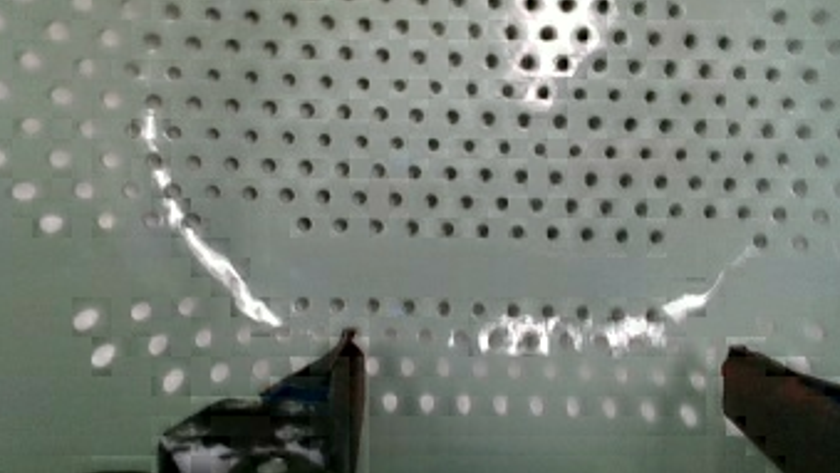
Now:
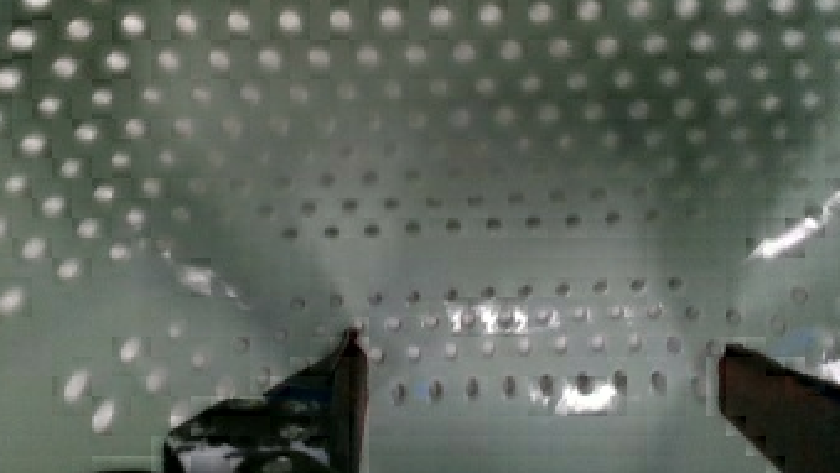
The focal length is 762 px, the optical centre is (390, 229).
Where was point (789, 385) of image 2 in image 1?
on the gripper
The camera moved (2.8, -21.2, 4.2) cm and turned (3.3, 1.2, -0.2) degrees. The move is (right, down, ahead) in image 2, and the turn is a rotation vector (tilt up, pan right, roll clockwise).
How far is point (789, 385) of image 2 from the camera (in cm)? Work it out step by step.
Same point in image 1: it moves with the camera, so can't triangulate
Estimated depth: about 14.5 cm
